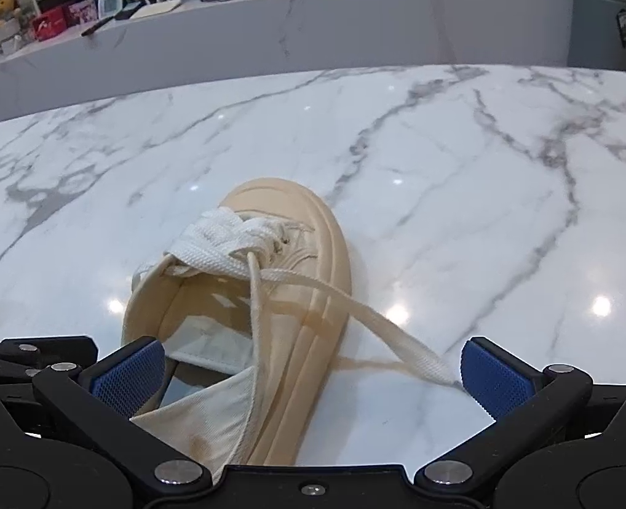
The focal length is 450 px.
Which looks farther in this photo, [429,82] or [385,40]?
[385,40]

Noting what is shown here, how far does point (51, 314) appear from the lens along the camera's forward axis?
0.345m

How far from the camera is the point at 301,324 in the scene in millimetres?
248

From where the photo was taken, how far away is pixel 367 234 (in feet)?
1.186

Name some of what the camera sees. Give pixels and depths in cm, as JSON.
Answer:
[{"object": "long grey TV bench", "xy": [257, 17], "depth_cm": 142.5}, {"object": "beige canvas shoe", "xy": [312, 235], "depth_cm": 29.4}, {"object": "bin", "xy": [605, 17], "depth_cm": 103.3}, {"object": "white marble table", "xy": [502, 159], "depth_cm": 40.8}]

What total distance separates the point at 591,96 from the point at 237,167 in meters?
0.442

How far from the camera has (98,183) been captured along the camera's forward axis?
47.9 cm

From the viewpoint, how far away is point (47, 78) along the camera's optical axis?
165.4cm

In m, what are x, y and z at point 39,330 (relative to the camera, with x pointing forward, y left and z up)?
(0.333, 0.228, -0.066)

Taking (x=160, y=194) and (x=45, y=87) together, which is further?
(x=45, y=87)

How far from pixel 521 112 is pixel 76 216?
1.639 ft

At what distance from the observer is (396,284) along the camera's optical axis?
32.3 cm

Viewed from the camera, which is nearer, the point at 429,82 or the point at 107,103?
the point at 429,82

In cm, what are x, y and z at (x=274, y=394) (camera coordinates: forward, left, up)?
(21.2, 1.8, -6.7)

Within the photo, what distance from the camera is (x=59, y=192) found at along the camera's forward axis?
18.97 inches

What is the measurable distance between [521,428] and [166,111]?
0.606 m

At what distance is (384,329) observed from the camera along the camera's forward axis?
0.256 metres

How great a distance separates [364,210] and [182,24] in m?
1.429
